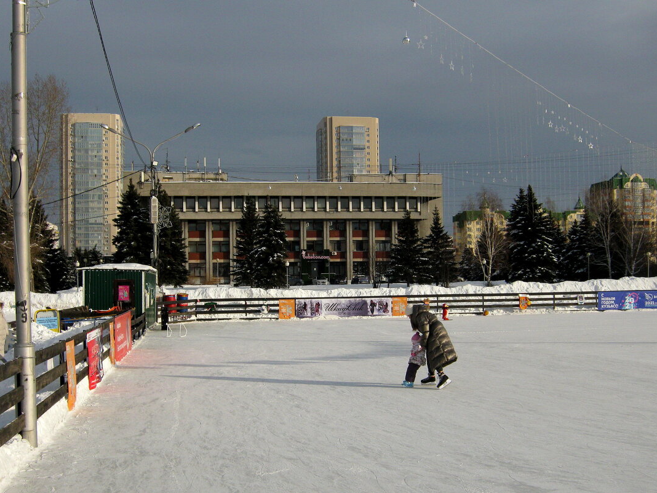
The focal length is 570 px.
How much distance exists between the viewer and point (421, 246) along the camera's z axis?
65.6m

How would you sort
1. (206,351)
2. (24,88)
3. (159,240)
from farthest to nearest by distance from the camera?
(159,240) → (206,351) → (24,88)

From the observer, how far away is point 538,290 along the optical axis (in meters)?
40.7

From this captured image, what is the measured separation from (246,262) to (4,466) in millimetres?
56197

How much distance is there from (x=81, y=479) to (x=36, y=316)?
1714 cm

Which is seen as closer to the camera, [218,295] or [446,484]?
[446,484]

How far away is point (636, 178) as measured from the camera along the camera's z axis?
191ft

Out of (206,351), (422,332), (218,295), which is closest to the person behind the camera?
(422,332)

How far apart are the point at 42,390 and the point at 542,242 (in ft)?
176

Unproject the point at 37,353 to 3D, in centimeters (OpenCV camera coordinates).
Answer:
(-358, 132, 698)

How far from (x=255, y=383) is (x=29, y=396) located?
207 inches

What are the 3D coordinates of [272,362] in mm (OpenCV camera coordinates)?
(-1411, 2912, 14331)

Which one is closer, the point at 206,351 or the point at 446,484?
the point at 446,484

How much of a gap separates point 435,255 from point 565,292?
3042 centimetres

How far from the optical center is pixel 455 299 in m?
34.6

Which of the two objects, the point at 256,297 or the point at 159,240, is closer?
the point at 256,297

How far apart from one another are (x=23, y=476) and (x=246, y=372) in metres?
7.25

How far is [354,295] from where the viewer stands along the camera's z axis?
39.7m

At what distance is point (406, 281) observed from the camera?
215ft

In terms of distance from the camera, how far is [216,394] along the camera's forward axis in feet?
33.0

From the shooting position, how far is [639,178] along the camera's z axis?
5501 cm

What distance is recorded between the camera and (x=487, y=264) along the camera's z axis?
226 feet

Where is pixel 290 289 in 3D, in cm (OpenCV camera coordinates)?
(-336, 382, 5081)
